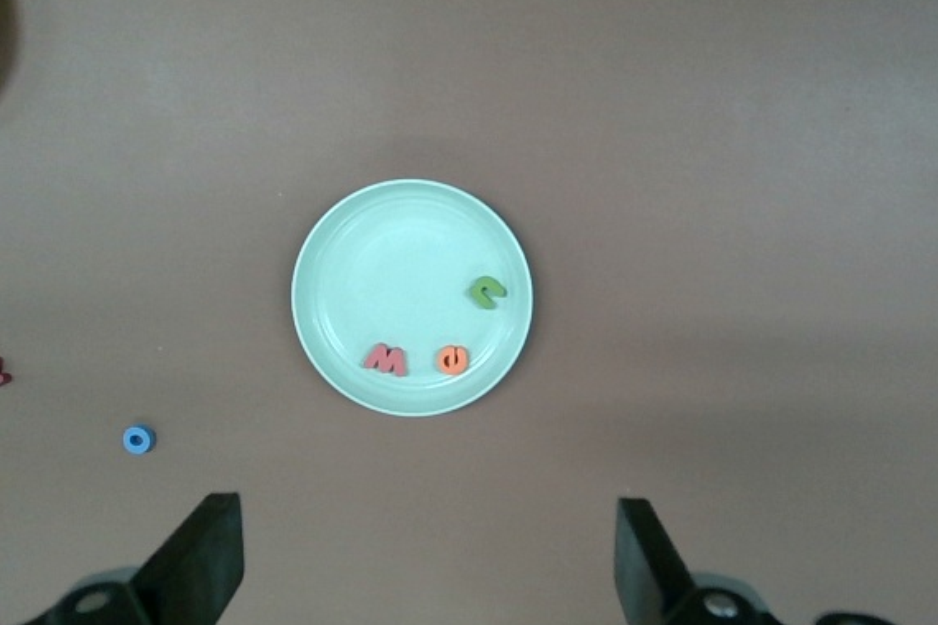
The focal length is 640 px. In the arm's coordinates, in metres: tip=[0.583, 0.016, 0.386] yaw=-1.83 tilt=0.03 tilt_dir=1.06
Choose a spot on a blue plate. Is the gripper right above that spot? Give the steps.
Blue plate: pixel (390, 265)
Where the gripper would land: (471, 301)
Gap right in the picture ≈ -0.067 m
Gap up in the picture ≈ 0.032 m
Picture right, in the arm's axes = (cos(yaw), sin(yaw)) = (cos(-1.83), sin(-1.83)) = (-0.256, -0.967)
Picture up, in the arm's axes = (-sin(yaw), cos(yaw)) = (0.967, -0.256)
Move = gap right · picture right + gap up · picture up = -0.067 · (-0.256, -0.967) + 0.032 · (0.967, -0.256) = (0.048, 0.057) m
New position = tip + move = (0.583, 0.016) + (0.048, 0.057) = (0.631, 0.073) m
Distance to move = √(0.048² + 0.057²) = 0.075 m
Lined up (within 0.02 m)? 0.075 ≥ 0.02, so no
